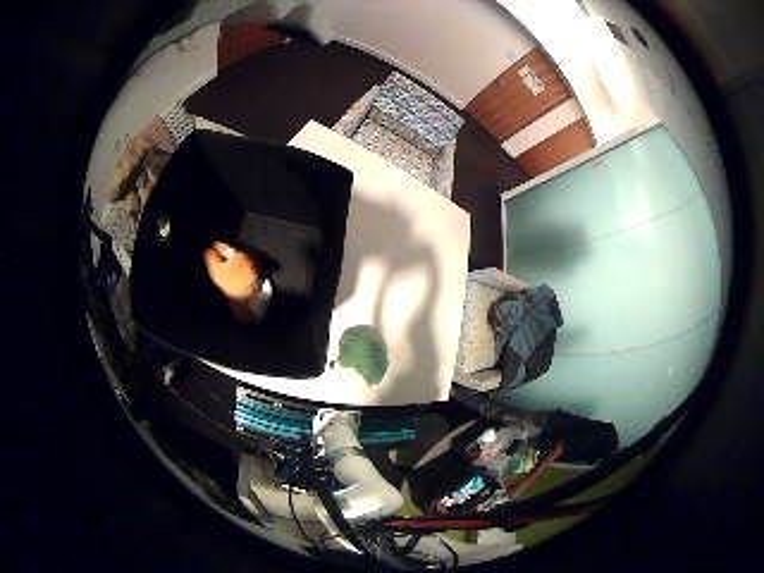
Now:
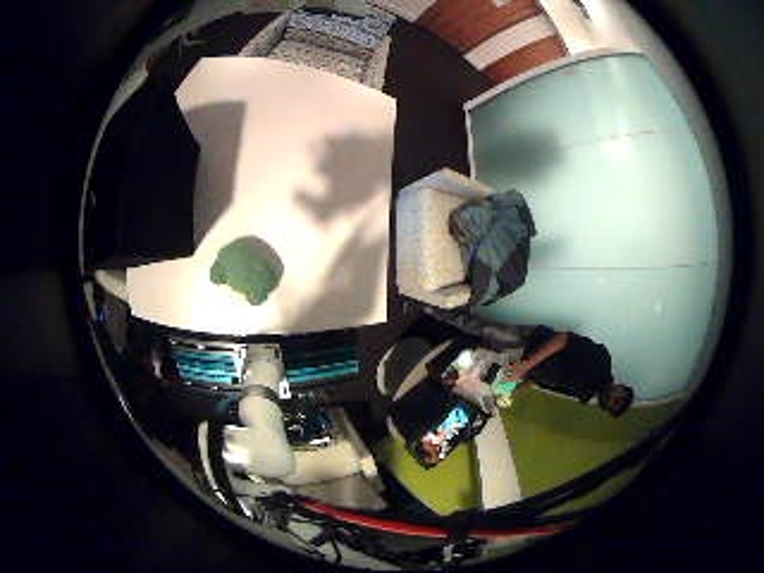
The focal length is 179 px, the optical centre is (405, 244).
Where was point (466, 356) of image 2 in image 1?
[490, 434]
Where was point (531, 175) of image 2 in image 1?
[558, 267]
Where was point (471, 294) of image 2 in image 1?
[502, 379]
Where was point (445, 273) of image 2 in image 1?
[480, 358]
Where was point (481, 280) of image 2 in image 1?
[511, 367]
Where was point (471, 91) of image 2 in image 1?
[508, 183]
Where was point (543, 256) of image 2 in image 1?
[565, 343]
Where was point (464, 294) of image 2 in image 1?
[495, 378]
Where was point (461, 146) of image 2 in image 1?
[497, 236]
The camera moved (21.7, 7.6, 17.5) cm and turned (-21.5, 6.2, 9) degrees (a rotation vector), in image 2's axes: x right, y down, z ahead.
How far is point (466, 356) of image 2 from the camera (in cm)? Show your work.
Match in image 1: (490, 434)
Lens distortion: too large to triangulate
Depth ≈ 91.4 cm
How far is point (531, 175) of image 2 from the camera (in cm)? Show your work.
Match in image 1: (558, 267)
Lens distortion: too large to triangulate
Depth ≈ 151.7 cm
